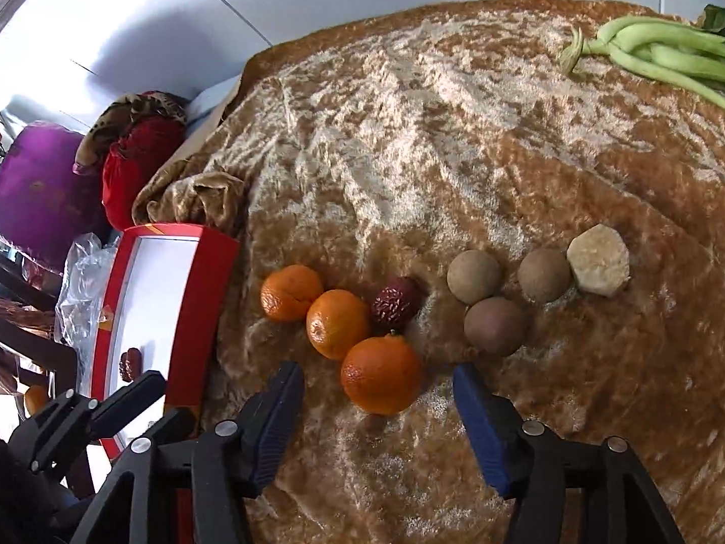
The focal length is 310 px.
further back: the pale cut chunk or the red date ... The red date.
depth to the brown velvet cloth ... 15 cm.
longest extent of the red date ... 3 cm.
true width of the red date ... 2 cm.
